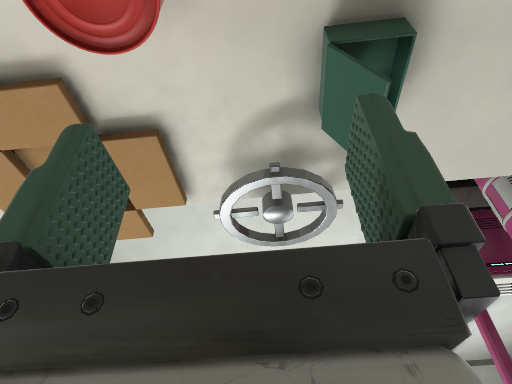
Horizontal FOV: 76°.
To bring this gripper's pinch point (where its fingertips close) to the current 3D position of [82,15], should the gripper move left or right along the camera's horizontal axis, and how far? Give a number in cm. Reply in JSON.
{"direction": "left", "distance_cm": 9.7}

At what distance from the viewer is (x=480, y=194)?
1.383m

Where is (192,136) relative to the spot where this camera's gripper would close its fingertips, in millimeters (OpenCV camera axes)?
(-72, -55, 296)

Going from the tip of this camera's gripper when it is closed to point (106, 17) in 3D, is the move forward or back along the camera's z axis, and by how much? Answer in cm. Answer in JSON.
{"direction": "forward", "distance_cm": 7.3}

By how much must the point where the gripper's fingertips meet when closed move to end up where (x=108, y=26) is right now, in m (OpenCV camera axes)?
(-0.083, -0.088, 0.078)

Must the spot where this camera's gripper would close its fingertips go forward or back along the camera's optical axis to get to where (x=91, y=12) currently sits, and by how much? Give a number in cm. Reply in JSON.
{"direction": "forward", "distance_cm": 7.1}

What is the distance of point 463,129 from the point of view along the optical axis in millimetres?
431

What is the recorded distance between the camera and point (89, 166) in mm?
114

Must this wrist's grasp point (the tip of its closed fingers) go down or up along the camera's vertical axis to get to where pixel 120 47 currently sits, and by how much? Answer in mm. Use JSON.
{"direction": "up", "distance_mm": 79}

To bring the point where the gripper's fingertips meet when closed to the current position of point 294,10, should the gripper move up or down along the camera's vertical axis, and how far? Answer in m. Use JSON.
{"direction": "up", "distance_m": 0.156}

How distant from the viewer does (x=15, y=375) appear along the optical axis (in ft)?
0.193

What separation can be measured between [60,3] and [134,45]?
0.045 meters

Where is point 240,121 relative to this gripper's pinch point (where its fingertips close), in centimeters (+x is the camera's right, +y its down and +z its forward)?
(-0.9, -7.1, 28.0)

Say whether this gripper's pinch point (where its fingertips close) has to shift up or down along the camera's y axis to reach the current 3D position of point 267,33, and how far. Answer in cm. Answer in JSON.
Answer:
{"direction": "up", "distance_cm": 14.2}

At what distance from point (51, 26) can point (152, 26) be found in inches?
2.49

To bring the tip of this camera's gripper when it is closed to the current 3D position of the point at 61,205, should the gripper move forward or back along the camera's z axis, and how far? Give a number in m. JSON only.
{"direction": "back", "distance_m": 0.032}

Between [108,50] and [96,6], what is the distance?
0.087 feet

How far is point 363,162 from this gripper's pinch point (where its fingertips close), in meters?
0.052

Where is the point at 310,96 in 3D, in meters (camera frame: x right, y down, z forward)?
(0.064, -0.113, 0.385)

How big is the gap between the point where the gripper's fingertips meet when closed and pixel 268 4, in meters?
0.240
